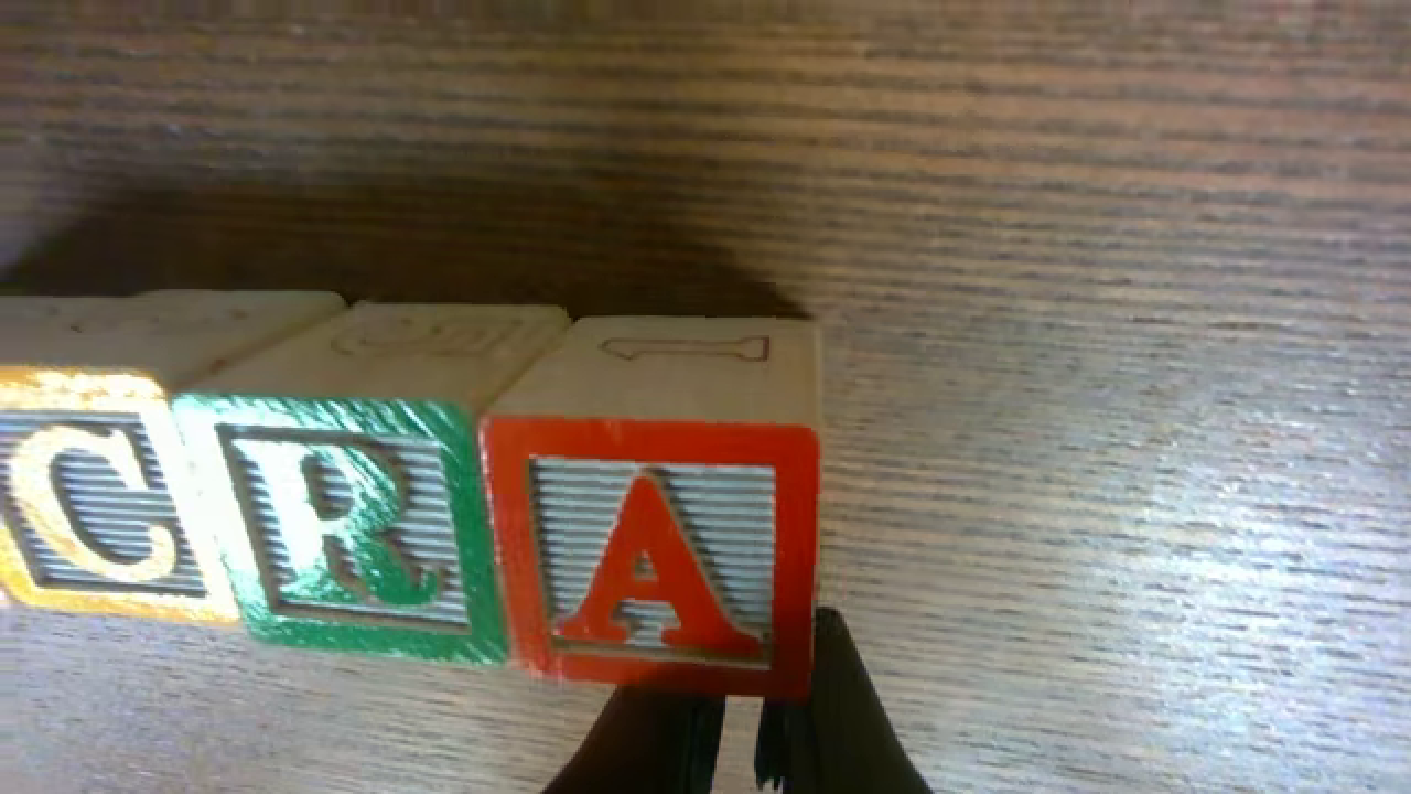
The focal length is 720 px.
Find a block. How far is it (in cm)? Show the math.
Pixel: (649, 437)
Edge pixels: (492, 507), (814, 507)
Apparent size = 814 − 492 = 322 px
Actual size ≈ 2.9 cm
Distance = focal length × actual size / apparent size = 720 × 2.9 / 322 = 6.5 cm
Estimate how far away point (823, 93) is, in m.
0.077
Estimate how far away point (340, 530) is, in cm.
6.8
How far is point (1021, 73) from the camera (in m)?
0.073
